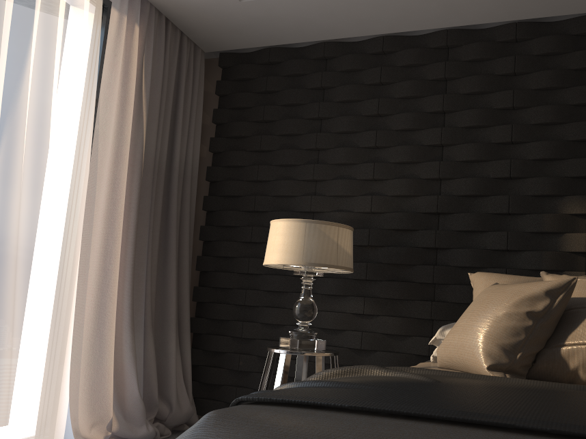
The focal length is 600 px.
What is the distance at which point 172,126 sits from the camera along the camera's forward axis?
3.97m

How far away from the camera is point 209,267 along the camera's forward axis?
400 cm

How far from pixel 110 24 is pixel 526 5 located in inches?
87.5

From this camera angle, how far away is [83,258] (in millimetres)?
3223

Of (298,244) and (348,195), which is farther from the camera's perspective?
(348,195)

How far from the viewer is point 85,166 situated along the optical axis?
327 cm

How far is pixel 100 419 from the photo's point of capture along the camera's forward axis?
3.27 m

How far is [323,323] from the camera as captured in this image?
3533mm

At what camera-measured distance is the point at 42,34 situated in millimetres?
2968

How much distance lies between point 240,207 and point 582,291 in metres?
2.36

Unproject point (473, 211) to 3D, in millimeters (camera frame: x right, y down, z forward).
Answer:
(1001, -47, 3245)

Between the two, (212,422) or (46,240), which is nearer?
(212,422)

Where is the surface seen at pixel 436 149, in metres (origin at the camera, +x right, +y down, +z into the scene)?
(0.83, -0.41, 3.41)

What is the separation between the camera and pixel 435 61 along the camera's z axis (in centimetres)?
349

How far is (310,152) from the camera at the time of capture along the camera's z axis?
150 inches

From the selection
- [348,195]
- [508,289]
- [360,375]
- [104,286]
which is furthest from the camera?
[348,195]

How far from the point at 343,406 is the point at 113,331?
7.20 feet

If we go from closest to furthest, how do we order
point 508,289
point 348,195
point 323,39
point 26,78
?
point 508,289
point 26,78
point 348,195
point 323,39

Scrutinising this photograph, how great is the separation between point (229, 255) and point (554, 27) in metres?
2.37

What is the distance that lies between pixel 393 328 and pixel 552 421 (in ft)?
6.99

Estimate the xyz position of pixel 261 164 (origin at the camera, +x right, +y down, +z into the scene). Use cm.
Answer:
(-20, -35, 397)

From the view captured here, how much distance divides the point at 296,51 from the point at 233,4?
58cm
